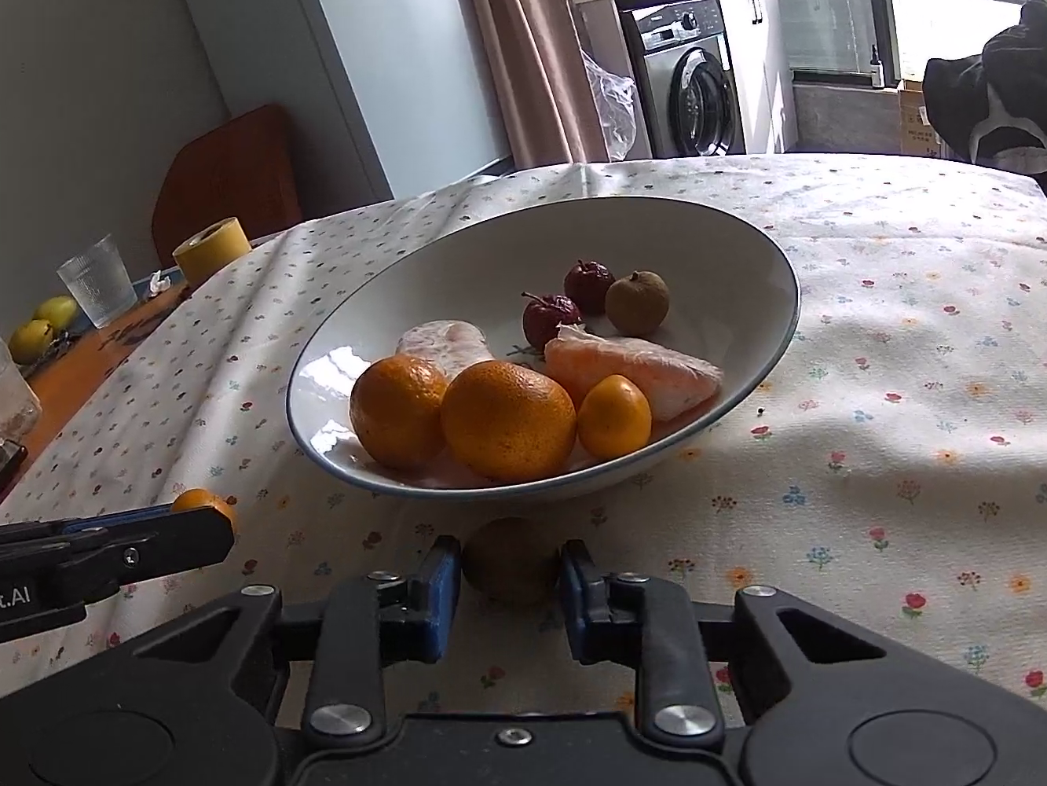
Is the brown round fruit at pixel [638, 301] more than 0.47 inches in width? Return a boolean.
True
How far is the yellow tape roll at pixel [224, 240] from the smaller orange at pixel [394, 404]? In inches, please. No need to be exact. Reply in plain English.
The distance of the yellow tape roll at pixel [224, 240] from the smaller orange at pixel [394, 404] is about 18 inches.
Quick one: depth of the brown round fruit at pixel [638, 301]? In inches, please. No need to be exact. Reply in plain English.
In this image, the depth of the brown round fruit at pixel [638, 301] is roughly 9 inches.
